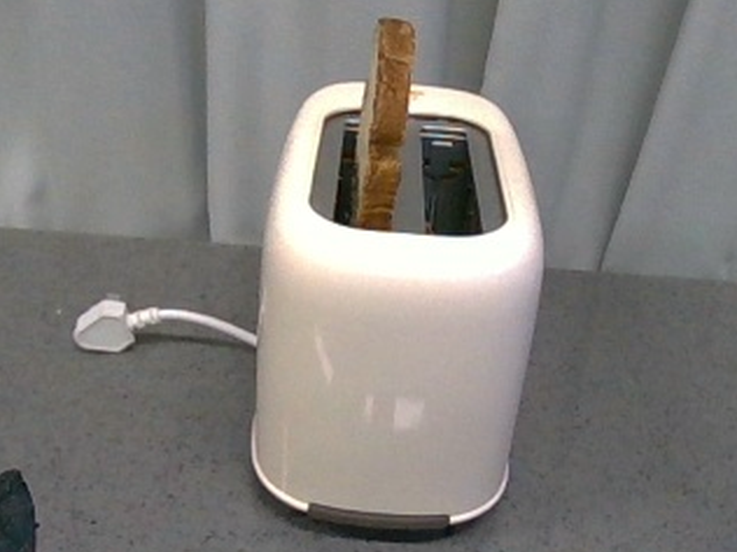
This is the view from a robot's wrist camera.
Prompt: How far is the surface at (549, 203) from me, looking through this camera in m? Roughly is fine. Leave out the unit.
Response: 0.71

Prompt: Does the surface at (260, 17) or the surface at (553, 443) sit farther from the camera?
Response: surface at (260, 17)

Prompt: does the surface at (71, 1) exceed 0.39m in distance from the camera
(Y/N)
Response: Y

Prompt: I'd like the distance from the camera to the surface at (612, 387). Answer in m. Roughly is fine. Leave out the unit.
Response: 0.60

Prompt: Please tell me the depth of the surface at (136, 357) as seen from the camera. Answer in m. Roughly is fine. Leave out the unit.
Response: 0.59

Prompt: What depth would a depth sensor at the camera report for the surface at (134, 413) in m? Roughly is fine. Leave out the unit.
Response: 0.54

